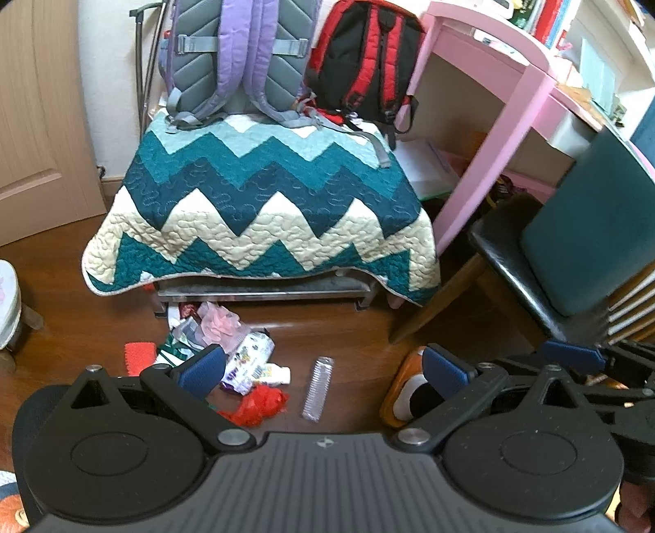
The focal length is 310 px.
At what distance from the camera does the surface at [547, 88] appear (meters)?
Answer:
About 0.353 m.
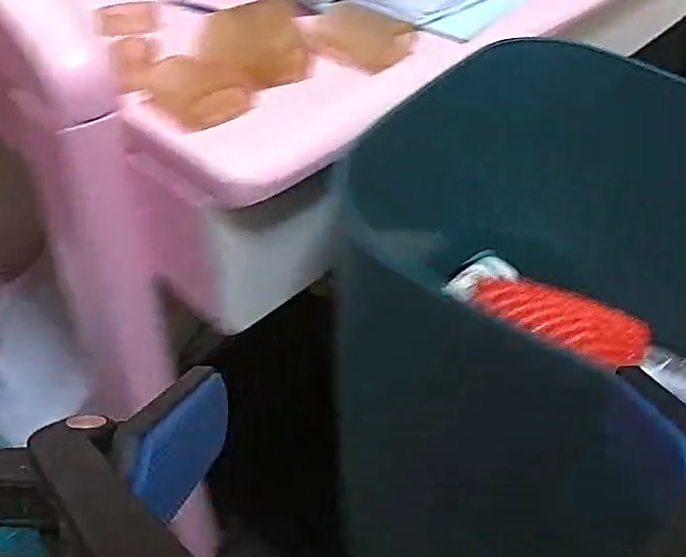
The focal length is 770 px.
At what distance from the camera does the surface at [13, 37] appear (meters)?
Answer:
About 0.312 m.
